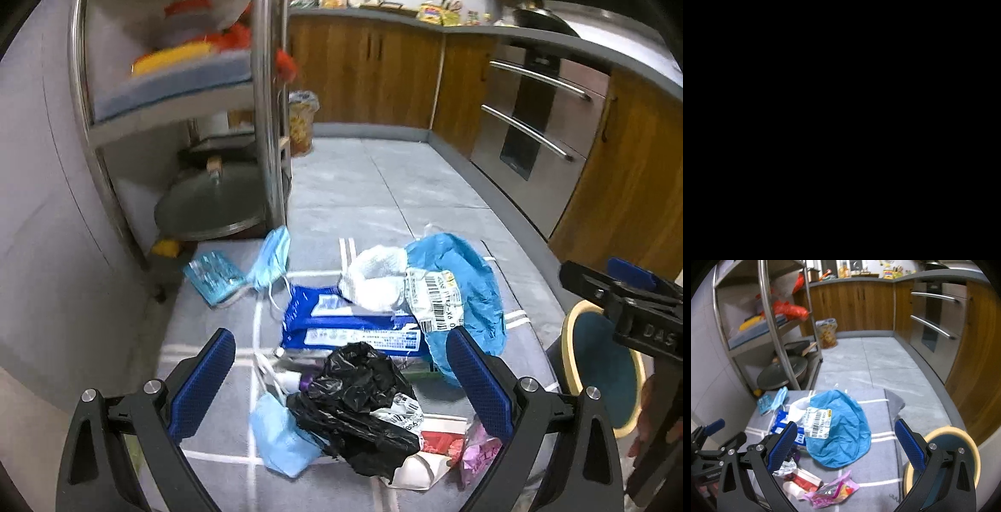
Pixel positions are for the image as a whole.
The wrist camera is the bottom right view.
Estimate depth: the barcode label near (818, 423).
252 millimeters
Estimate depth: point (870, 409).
350 millimeters
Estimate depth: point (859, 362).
986 millimeters
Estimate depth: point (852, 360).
1020 millimeters
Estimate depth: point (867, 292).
1045 millimeters
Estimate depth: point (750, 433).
298 millimeters
